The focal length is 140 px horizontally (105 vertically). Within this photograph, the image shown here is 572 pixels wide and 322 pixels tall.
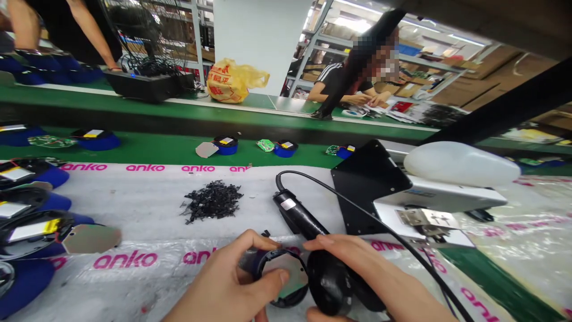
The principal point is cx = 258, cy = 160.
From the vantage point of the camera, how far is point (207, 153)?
326 millimetres

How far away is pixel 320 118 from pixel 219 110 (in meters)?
0.46

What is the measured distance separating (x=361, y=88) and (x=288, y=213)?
1.25 metres

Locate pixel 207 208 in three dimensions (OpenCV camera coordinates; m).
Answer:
(-0.080, 0.101, 0.220)

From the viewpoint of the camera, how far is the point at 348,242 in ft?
0.50

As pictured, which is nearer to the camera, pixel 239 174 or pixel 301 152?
pixel 239 174

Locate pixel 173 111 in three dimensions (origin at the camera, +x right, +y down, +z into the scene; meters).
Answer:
(-0.310, -0.235, 0.512)

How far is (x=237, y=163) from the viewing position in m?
0.36

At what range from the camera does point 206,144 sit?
31.8 centimetres

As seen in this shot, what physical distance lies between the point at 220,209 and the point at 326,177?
0.815ft

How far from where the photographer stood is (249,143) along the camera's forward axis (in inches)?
15.59

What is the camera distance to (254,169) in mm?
313

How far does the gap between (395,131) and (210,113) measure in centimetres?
98.4

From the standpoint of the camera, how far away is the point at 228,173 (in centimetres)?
29.5

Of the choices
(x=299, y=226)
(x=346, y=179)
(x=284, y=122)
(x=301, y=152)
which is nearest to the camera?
(x=299, y=226)

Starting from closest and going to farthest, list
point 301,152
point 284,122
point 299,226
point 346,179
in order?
point 299,226 → point 346,179 → point 301,152 → point 284,122

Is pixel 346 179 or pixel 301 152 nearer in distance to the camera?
pixel 346 179

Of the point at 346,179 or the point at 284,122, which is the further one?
the point at 284,122

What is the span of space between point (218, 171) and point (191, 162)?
0.306 feet

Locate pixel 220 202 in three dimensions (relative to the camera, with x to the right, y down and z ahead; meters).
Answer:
(-0.062, 0.095, 0.233)

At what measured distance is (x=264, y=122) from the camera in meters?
0.57

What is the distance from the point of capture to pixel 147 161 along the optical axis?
326 mm

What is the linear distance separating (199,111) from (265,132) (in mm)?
271
